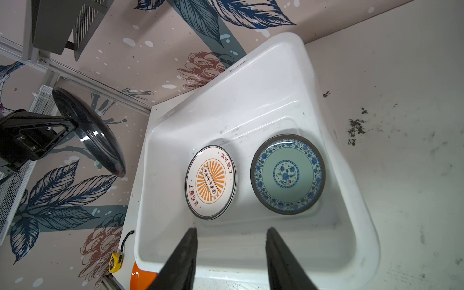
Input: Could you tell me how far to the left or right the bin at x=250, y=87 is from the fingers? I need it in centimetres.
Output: Lining my fingers up with the bin at x=250, y=87 takes a sideways move of 4.5 centimetres to the right.
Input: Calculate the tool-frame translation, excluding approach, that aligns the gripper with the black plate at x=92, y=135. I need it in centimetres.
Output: Aligning the claw with the black plate at x=92, y=135 in the gripper frame takes 22.8 centimetres to the left and 2.5 centimetres down.
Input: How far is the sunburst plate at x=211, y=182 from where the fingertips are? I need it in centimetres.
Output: Right now, the sunburst plate at x=211, y=182 is 35.1 centimetres from the gripper tips.
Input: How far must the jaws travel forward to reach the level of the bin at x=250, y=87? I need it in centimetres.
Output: The forward offset of the bin at x=250, y=87 from the gripper's fingertips along the tool axis is 28.6 centimetres.
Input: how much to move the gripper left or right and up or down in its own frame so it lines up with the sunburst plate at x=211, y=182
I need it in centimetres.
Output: In the gripper's frame, pointing the fingers straight at the sunburst plate at x=211, y=182 calls for a shift of 5.0 centimetres to the left and 19.8 centimetres down.
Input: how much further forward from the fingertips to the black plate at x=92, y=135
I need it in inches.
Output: In the pointing direction, the distance still to close between the jaws and the black plate at x=92, y=135 is 7.4 inches.
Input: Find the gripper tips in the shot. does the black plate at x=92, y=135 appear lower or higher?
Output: In the shot, the black plate at x=92, y=135 appears higher than the gripper tips.
